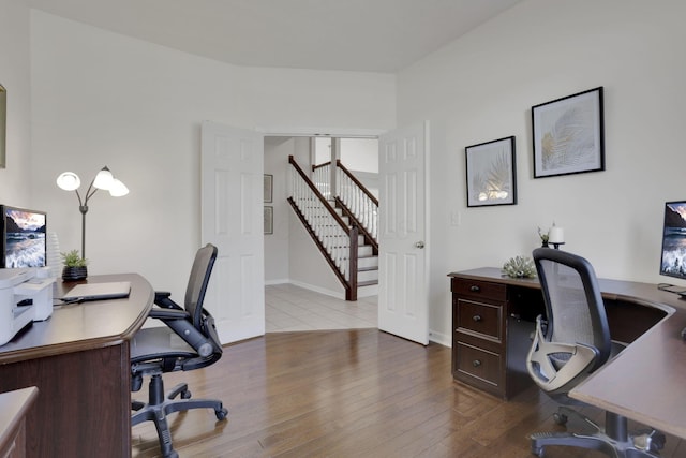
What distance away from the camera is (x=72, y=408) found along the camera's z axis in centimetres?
100

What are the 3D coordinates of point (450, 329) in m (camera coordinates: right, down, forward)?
(0.98, 0.92, 3.06)

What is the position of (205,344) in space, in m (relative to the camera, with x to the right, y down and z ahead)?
(-0.66, 0.56, 1.62)

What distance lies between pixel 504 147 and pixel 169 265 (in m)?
3.00

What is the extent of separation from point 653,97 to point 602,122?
248mm

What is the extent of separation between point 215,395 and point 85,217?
1702 mm

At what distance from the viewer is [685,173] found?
70.2 inches

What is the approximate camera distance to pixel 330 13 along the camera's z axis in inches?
101

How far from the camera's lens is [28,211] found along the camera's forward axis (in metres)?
1.65

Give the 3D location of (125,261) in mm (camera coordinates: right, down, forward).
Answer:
(-1828, 271, 2826)

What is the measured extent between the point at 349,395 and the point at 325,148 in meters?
6.09

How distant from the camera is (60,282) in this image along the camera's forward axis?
6.77 feet

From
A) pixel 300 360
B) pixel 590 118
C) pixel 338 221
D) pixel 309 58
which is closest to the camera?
pixel 590 118

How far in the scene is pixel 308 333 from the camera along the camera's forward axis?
11.3 ft

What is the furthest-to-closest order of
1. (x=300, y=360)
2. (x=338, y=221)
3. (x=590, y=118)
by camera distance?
(x=338, y=221), (x=300, y=360), (x=590, y=118)

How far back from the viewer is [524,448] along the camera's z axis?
164 centimetres

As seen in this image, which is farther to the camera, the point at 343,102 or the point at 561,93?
the point at 343,102

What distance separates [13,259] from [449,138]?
307cm

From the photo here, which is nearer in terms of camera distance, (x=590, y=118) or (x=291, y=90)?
(x=590, y=118)

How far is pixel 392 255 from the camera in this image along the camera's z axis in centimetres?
339

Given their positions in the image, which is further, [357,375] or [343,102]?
[343,102]

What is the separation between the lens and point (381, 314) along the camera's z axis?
349cm

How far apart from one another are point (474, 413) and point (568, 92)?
7.01 ft
